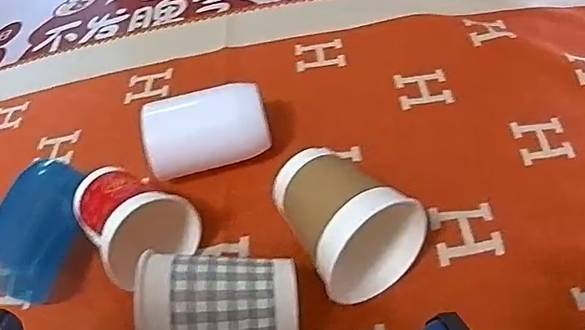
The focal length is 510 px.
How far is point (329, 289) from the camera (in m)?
0.30
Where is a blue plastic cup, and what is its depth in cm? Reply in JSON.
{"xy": [27, 234], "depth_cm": 36.2}
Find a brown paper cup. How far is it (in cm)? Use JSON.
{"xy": [345, 222], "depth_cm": 28.5}
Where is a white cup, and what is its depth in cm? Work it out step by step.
Pixel: (205, 130)
Opposite edges: (143, 145), (266, 115)
Span in pixels = √((266 - 143)² + (145 - 115)²) = 127 px
Real span ≈ 9.9 cm
Distance = focal length × real span / span in pixels = 510 × 9.9 / 127 = 39.8 cm
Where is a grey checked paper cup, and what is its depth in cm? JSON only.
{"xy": [216, 310], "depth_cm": 27.8}
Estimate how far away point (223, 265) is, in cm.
29.7
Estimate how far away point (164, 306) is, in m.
0.28
